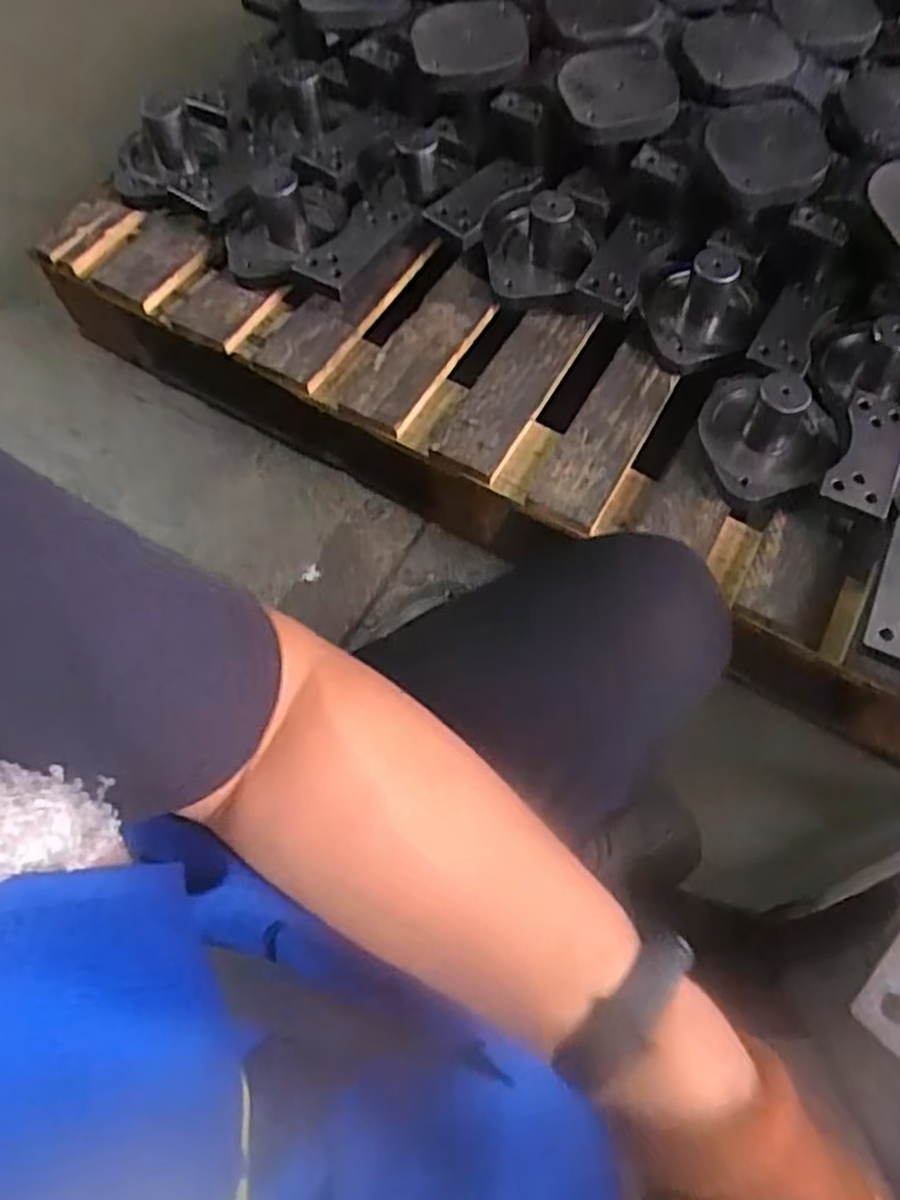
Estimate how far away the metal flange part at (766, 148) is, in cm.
83.7
